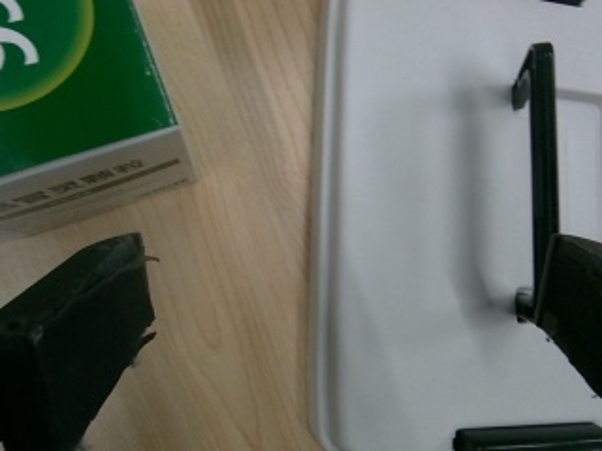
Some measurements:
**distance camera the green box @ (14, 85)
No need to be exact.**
103 mm.

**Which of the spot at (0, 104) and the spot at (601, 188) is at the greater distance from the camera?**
The spot at (601, 188).

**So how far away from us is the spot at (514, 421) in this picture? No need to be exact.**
175 mm.

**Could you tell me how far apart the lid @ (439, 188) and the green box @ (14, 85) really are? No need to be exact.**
152 mm.

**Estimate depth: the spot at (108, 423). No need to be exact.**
167 mm.

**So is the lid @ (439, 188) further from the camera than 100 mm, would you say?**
Yes.

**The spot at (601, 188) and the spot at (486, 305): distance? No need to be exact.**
89 mm.

